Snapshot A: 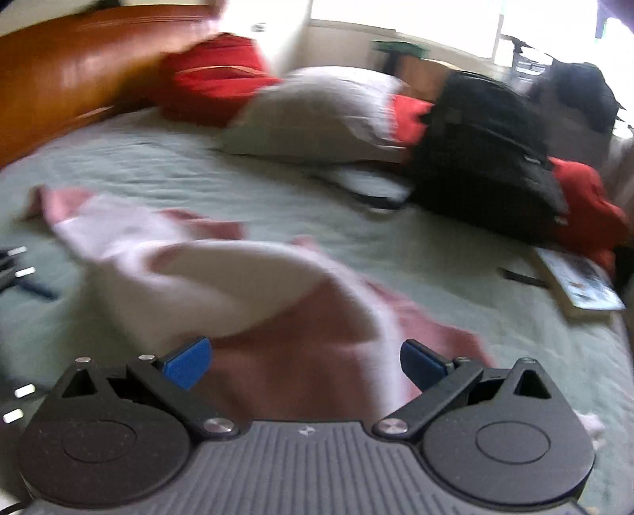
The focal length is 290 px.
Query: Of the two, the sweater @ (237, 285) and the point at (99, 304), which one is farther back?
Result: point at (99, 304)
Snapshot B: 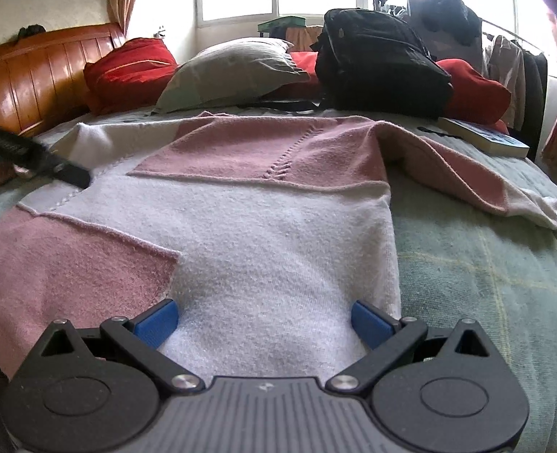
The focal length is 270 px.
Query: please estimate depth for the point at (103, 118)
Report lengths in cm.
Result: 77.1
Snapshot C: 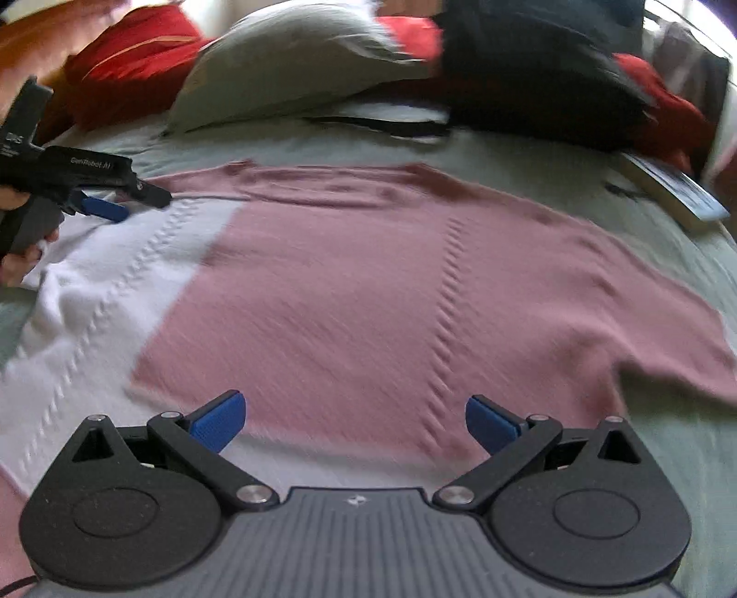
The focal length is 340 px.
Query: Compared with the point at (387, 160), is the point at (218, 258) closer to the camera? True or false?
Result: true
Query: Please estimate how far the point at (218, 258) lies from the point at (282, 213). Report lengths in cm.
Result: 6.7
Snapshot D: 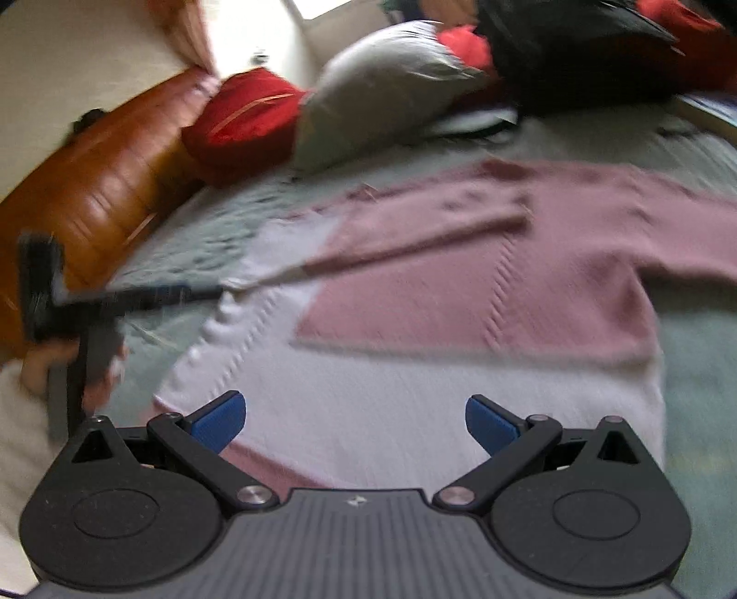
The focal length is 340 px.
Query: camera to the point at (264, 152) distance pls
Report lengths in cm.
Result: 86.9
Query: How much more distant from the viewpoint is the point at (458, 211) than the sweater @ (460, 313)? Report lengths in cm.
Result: 8.8
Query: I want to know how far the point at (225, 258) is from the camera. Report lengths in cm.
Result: 54.1
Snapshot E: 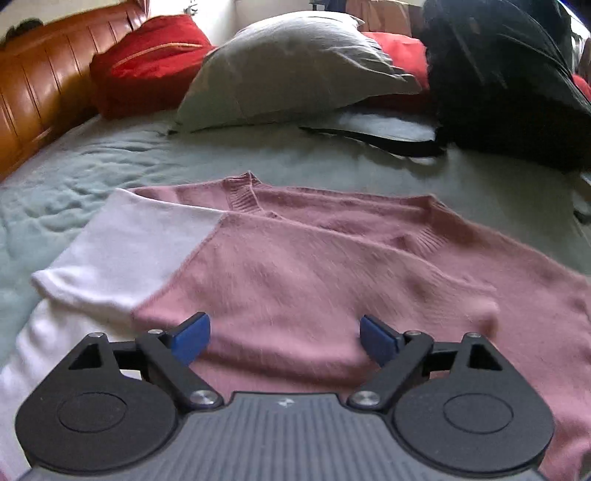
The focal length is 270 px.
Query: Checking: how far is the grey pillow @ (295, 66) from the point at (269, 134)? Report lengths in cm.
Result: 13.5
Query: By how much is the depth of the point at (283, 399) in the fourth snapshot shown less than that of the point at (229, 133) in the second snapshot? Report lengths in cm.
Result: 8.4
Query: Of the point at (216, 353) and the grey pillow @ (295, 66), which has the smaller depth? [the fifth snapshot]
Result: point at (216, 353)
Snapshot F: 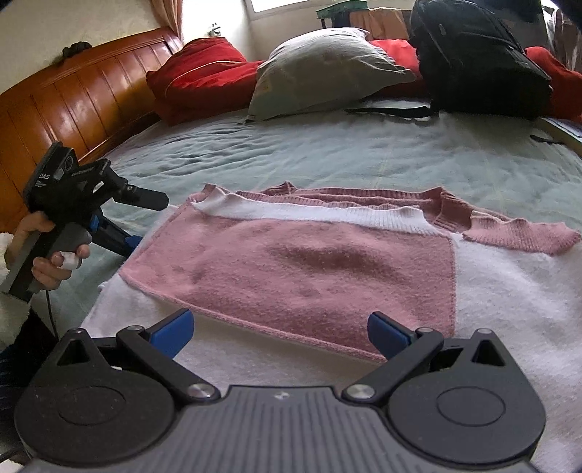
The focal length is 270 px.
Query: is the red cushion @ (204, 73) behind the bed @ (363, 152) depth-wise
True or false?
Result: true
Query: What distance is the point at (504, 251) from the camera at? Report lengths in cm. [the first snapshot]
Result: 48.8
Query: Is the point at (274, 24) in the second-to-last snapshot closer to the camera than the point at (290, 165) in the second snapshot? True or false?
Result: false
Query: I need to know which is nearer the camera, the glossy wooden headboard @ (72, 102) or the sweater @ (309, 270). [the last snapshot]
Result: sweater
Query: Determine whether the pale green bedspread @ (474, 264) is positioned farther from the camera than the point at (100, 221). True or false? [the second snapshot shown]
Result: false
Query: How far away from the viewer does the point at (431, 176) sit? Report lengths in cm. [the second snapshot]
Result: 24.3
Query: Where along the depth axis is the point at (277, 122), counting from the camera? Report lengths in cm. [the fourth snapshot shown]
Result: 85.4
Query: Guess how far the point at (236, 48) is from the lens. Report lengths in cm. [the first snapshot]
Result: 95.4
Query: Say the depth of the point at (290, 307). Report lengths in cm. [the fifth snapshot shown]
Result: 16.8
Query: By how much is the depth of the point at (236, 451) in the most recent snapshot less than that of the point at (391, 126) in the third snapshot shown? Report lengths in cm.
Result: 35.7
